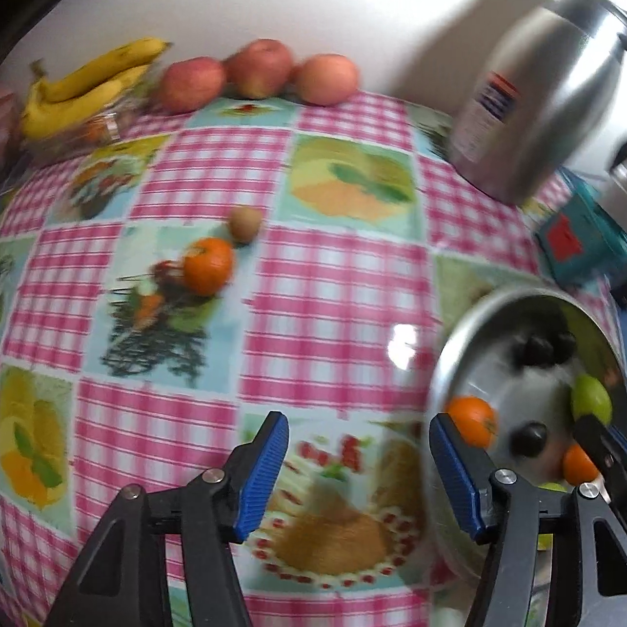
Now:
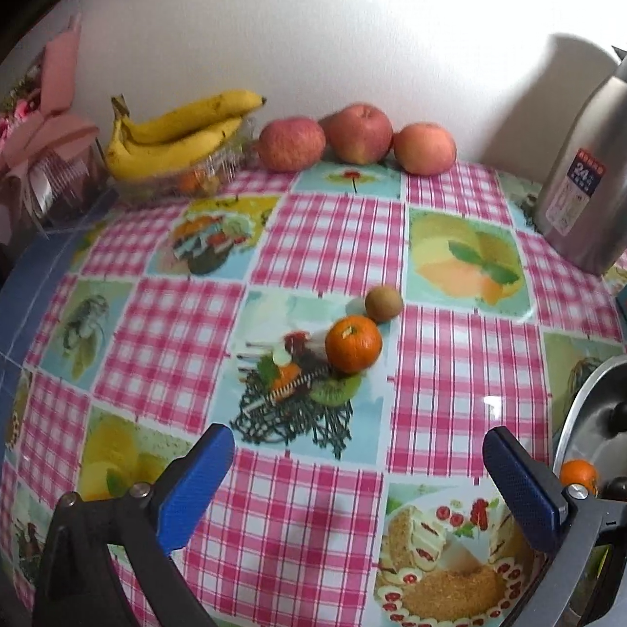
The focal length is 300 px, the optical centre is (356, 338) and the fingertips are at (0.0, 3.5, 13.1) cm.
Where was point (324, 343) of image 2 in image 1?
[183, 269]
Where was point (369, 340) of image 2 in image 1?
[217, 259]
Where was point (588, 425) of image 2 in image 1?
[488, 359]
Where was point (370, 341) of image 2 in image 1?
[218, 260]
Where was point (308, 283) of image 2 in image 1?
[179, 213]
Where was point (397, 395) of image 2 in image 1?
[254, 319]
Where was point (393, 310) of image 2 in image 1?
[252, 230]
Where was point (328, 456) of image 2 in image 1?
[183, 385]
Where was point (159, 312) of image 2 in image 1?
[53, 261]
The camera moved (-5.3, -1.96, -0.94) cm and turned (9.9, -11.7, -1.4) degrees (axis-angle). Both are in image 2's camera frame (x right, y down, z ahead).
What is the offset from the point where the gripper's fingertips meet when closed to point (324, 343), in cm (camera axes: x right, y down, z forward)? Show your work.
Match in image 1: (183, 269)
Lens distortion: too large to triangulate
Depth by eye: about 19.1 cm
Right of the camera = (x - centre x) * depth / focal length = (324 - 356) * 19.1 / 300 = -2.0 cm
Down from the camera = (y - centre y) * depth / focal length = (343 - 338) * 19.1 / 300 = 0.3 cm
From the fingertips = (right, down, depth) - fingertips = (-2.0, 0.3, 19.1) - (0.0, 3.5, 13.1) = (-2.0, -3.2, 6.0) cm
Between the fingers? no
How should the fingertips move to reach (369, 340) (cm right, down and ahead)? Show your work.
Match in image 1: (217, 259)
Lens distortion: too large to triangulate
Depth by eye: about 18.3 cm
Right of the camera = (x - centre x) * depth / focal length = (369 - 356) * 18.3 / 300 = 0.8 cm
Down from the camera = (y - centre y) * depth / focal length = (340 - 338) * 18.3 / 300 = 0.1 cm
From the fingertips = (right, down, depth) - fingertips = (0.8, 0.1, 18.3) - (0.0, 3.5, 13.1) = (0.8, -3.4, 5.2) cm
Between the fingers? no
